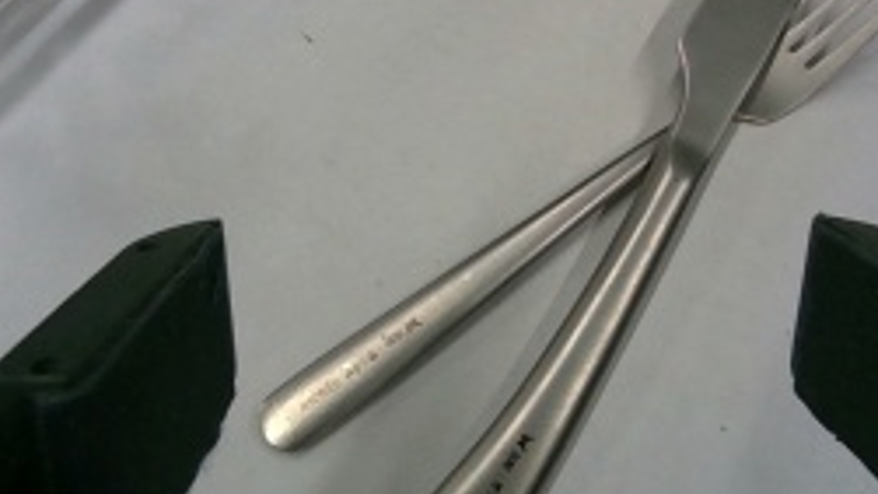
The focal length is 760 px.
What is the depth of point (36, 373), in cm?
6.5
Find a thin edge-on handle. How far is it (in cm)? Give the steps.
Position in the image: (323, 394)
Edge pixels: (268, 436), (651, 148)
Span in the image = sqrt((651 - 268)^2 + (436 - 148)^2) = 479 px
Real span: about 10.8 cm
Depth = focal length * real span / span in the image = 760 * 10.8 / 479 = 17.1 cm
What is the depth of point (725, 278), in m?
0.17
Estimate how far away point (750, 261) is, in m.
0.18
